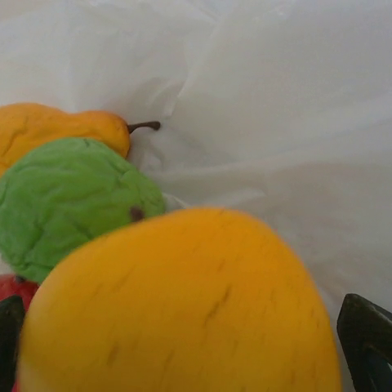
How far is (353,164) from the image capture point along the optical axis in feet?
0.394

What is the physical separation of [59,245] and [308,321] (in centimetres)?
7.5

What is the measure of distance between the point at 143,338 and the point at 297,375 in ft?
0.111

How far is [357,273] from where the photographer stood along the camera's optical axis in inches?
4.18

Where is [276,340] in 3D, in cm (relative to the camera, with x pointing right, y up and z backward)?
(1.8, -3.2, -7.1)

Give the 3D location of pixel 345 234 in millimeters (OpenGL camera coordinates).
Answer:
(51, -13, -112)

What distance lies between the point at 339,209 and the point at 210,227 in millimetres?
55

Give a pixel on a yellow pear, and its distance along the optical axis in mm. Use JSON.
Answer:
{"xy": [35, 139], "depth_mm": 132}

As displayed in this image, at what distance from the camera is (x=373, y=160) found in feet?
0.384

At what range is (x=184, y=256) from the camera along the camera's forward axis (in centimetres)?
7.9

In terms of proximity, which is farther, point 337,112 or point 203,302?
point 337,112

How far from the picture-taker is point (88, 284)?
72 millimetres

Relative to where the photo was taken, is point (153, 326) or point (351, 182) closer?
point (153, 326)

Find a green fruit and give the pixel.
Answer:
(68, 205)

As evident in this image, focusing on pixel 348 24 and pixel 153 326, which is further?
pixel 348 24

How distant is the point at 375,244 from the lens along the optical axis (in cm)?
10.7

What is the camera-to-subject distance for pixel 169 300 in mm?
71

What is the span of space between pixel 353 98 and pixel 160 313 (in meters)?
0.112

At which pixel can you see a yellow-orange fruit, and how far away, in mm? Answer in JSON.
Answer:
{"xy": [181, 310], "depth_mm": 71}

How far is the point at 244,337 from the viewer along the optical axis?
0.070 metres
